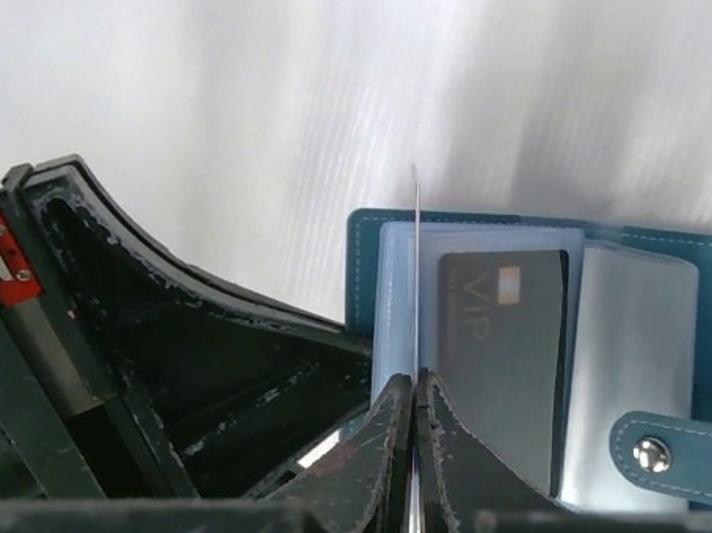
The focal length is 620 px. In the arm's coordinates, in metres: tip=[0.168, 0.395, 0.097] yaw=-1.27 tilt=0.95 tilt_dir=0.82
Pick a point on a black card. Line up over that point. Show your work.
Black card: at (501, 328)
Spot straight below the gripper: (476, 367)
Gap right in the image ≈ 0.003 m
Gap up in the image ≈ 0.011 m
Image right, in the arm's axes = (cos(yaw), sin(yaw)) = (cos(-1.27), sin(-1.27)) = (0.296, -0.955)
Image up, in the arm's axes = (-sin(yaw), cos(yaw)) = (0.955, 0.296)
Move = gap right * image right + gap up * image up = 0.003 * (0.296, -0.955) + 0.011 * (0.955, 0.296) = (0.011, 0.000) m
Target = tip + move = (0.168, 0.395) + (0.011, 0.000) = (0.179, 0.395) m
Distance to move = sqrt(0.011^2 + 0.000^2) = 0.011 m
Lined up to begin with (within 0.02 m)? 0.011 < 0.02, so yes
